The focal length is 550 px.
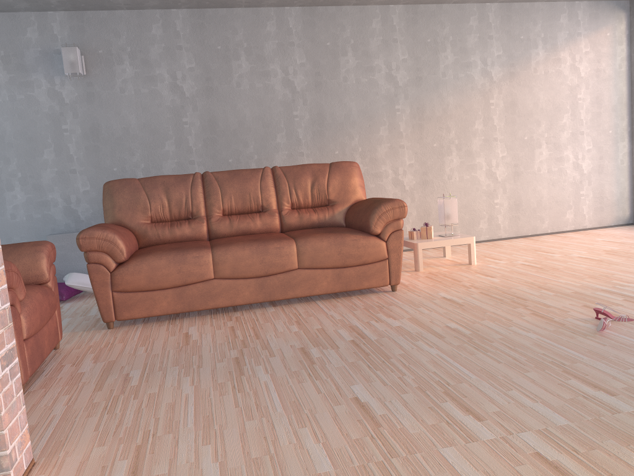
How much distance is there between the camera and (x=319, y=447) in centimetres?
176

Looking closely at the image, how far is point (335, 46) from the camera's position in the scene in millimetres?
5364

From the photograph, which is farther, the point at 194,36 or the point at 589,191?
the point at 589,191

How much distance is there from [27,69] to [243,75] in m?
1.88

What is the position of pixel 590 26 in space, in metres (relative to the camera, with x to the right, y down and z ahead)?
(2.96, -2.28, 5.94)

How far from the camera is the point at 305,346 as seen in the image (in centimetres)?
281

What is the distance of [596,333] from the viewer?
263 cm

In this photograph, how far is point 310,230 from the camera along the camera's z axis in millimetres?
4128

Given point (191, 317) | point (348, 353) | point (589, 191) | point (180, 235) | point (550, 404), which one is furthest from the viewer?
point (589, 191)

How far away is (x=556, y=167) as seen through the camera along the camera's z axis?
6007mm

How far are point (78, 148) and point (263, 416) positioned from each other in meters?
3.81

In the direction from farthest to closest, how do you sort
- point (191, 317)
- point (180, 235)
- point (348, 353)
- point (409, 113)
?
point (409, 113) → point (180, 235) → point (191, 317) → point (348, 353)

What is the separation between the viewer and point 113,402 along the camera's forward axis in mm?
2280

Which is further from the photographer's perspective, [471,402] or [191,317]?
[191,317]

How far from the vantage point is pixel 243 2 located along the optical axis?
16.4 feet

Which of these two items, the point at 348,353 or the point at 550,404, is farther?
the point at 348,353

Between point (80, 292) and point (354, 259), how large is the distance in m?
2.52

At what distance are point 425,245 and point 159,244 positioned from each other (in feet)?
6.95

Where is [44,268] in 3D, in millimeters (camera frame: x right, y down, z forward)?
(-1471, 162, 2962)

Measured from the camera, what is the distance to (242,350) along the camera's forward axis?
9.30ft

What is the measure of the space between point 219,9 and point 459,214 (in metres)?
3.14

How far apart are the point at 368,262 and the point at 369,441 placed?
209cm

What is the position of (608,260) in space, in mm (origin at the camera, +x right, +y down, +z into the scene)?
(2313, 179, 4359)
